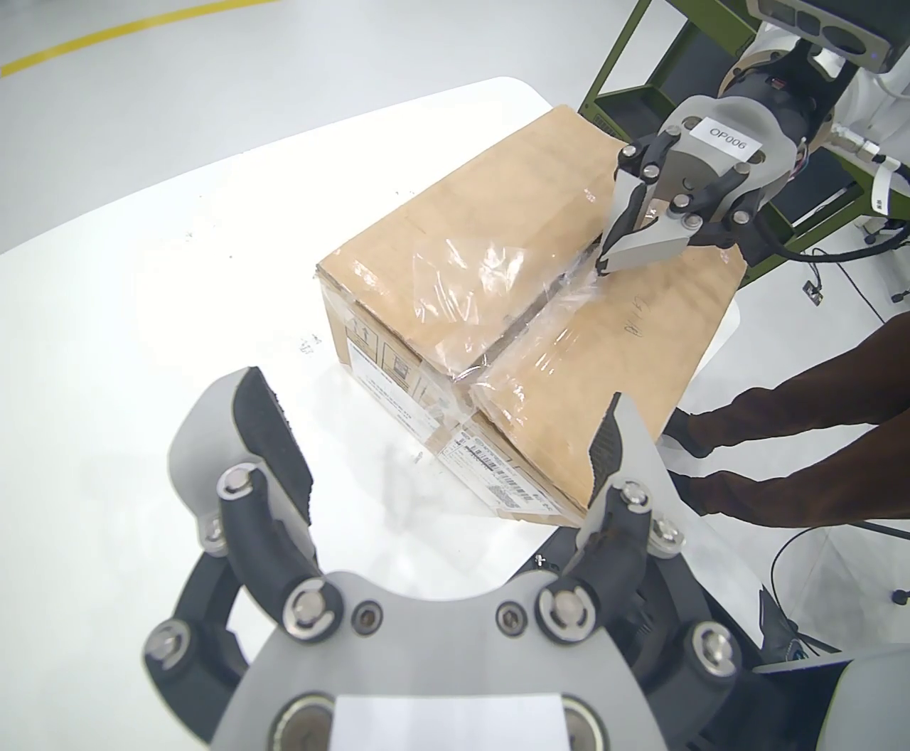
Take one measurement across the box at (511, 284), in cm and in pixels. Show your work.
Physical size ≈ 23.8 cm
Edges: (416, 196), (663, 424)
Size in the image = √((663 - 416)² + (424 - 196)²) = 336 px
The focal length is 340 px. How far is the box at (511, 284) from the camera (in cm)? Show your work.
Depth = focal length · physical size / size in the image = 340 · 23.8 / 336 = 24.1 cm
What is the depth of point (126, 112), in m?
1.228
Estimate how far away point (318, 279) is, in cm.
21.9
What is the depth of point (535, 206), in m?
0.265
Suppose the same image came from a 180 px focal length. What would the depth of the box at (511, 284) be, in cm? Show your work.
Depth = focal length · physical size / size in the image = 180 · 23.8 / 336 = 12.8 cm
